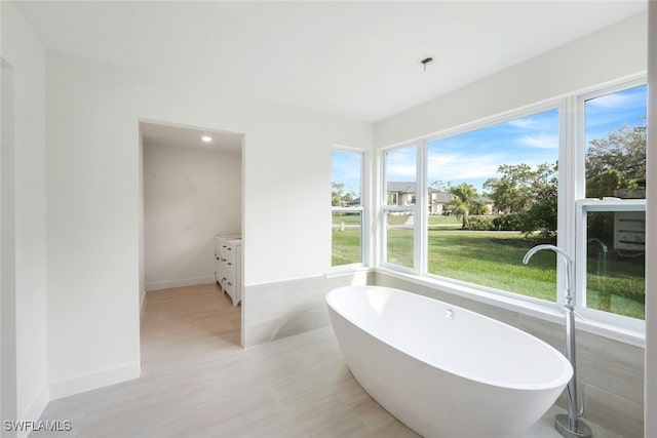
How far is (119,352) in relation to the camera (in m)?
2.08

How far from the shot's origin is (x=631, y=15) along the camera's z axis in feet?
5.10

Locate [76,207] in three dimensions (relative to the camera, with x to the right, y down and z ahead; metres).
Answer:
(-1.84, -0.08, 1.94)

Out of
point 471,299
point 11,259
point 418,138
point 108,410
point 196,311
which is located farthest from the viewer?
point 196,311

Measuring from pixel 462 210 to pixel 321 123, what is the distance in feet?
5.81

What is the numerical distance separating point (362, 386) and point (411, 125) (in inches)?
101

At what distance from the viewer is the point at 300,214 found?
292 cm

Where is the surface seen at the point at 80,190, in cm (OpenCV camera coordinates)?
(-182, -21, 195)

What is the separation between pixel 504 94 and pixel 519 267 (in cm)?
141

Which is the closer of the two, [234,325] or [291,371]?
[291,371]

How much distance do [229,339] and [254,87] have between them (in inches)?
98.1

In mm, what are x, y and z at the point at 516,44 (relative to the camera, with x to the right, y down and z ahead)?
(1284, -1189, 1814)

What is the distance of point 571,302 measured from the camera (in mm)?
1669

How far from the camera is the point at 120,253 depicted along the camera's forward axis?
2.09 m

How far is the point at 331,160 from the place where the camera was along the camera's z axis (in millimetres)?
3104

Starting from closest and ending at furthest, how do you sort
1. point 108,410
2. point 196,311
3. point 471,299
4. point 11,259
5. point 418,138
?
1. point 11,259
2. point 108,410
3. point 471,299
4. point 418,138
5. point 196,311

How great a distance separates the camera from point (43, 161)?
1831mm

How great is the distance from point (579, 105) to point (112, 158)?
343cm

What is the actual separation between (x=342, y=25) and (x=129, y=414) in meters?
2.86

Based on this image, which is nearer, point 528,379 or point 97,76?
point 528,379

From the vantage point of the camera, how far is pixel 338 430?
5.41ft

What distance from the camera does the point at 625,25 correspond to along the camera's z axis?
5.19 ft

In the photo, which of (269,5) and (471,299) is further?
(471,299)
